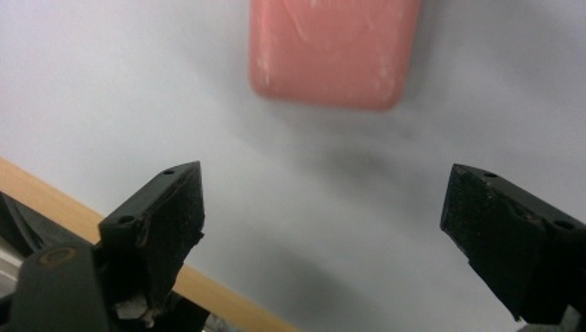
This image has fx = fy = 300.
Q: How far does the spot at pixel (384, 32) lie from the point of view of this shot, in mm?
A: Around 89 millimeters.
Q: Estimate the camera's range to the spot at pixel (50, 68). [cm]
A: 14.0 centimeters.
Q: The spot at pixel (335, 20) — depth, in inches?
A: 3.6 inches from the camera.
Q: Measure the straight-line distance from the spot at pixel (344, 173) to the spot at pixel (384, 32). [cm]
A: roughly 6.7 centimeters
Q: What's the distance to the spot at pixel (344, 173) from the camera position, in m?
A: About 0.141 meters from the camera.
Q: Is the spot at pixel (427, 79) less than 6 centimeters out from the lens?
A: No.
